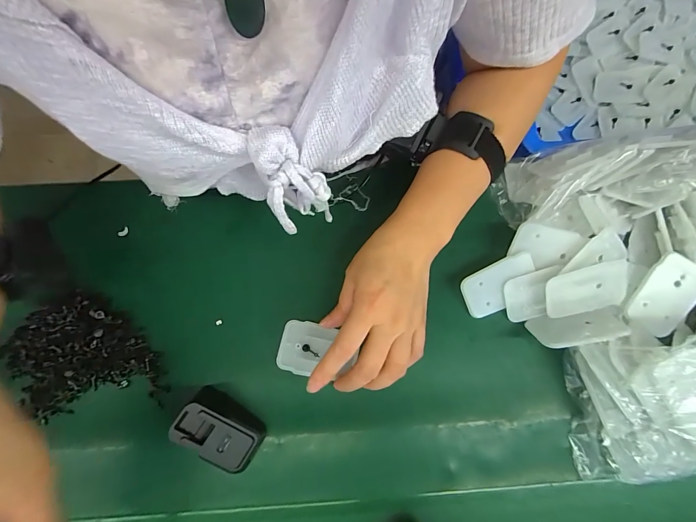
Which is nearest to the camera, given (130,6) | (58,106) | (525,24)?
(130,6)

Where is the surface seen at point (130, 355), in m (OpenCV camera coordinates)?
(-0.190, 0.083, 0.281)

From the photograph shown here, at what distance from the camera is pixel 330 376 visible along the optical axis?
239 mm

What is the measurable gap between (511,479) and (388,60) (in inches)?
12.38

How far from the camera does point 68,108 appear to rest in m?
0.164

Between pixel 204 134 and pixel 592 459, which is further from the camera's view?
pixel 592 459

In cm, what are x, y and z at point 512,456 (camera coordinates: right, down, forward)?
(13.5, 16.0, 26.4)

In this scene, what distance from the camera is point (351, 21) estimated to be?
0.144 meters

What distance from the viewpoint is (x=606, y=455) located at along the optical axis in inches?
9.99

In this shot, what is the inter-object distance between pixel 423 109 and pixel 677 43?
540 millimetres

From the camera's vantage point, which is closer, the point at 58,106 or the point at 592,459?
the point at 58,106

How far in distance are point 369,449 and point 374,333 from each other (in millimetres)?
111

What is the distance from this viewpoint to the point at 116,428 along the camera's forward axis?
325 mm

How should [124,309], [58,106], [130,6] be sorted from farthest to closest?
1. [124,309]
2. [58,106]
3. [130,6]

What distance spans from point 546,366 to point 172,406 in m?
0.332

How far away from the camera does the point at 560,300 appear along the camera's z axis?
0.281 m

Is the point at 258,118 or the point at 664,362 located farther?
the point at 664,362

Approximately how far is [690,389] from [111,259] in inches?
19.31

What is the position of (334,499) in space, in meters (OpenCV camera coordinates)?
(-0.011, 0.197, 0.265)

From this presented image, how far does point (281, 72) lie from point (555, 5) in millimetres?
192

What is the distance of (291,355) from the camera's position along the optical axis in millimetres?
288

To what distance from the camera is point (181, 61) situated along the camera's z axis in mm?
156

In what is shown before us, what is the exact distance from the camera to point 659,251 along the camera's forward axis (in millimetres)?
282
